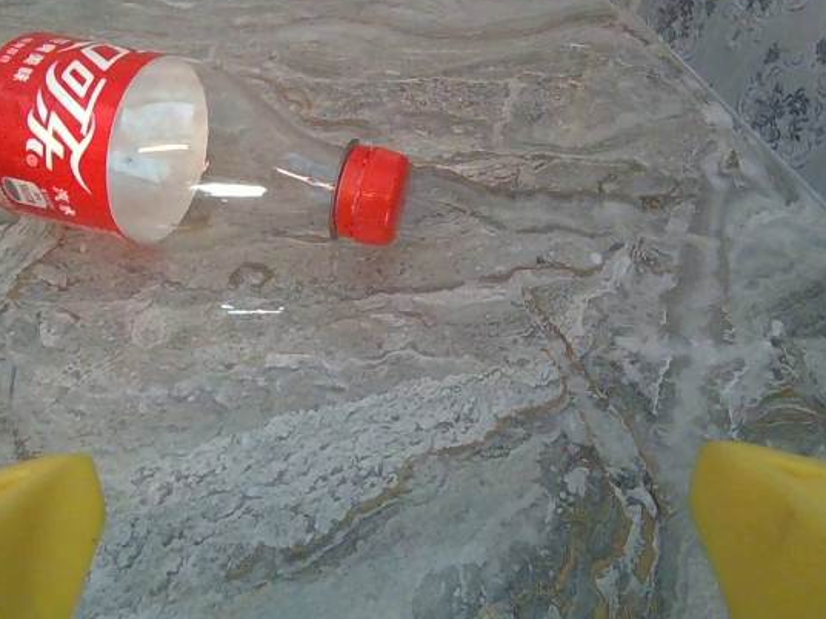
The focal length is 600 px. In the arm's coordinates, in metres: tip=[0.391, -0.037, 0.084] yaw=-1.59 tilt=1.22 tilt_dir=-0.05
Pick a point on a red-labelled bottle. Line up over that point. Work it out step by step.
Red-labelled bottle: pixel (97, 134)
Where the gripper would land: (382, 600)
Error right in the picture ≈ -0.081 m
Error up in the picture ≈ 0.102 m
Picture right, in the arm's axes = (cos(yaw), sin(yaw)) = (cos(-1.59), sin(-1.59)) = (-0.019, -1.000)
Picture up, in the arm's axes = (-sin(yaw), cos(yaw)) = (1.000, -0.019)
Move = error right × picture right + error up × picture up = -0.081 × (-0.019, -1.000) + 0.102 × (1.000, -0.019) = (0.104, 0.079) m
New position = tip + move = (0.391, -0.037) + (0.104, 0.079) = (0.495, 0.042) m
Distance to move = √(0.104² + 0.079²) = 0.131 m
Lined up already (within 0.02 m)? 0.131 ≥ 0.02, so no
